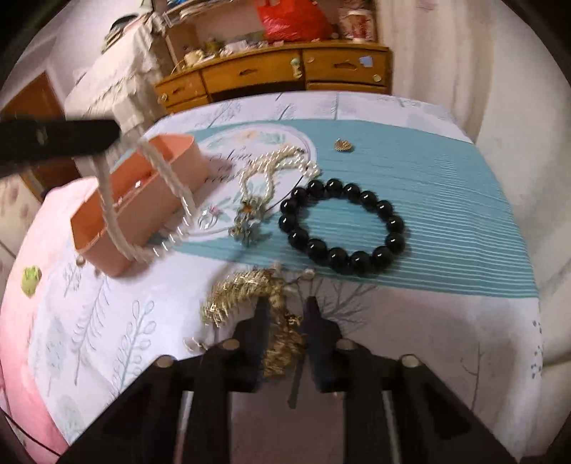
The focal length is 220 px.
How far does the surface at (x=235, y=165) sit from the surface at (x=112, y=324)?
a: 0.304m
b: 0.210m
b
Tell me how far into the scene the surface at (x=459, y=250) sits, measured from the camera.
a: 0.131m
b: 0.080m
a
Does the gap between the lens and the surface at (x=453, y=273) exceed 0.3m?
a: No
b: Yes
a
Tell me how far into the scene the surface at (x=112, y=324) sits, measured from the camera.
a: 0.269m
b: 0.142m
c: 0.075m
b
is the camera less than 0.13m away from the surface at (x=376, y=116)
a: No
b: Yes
a
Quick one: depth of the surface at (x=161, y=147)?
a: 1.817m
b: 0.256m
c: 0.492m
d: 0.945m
b
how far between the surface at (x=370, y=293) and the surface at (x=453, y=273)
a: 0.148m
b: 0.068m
b
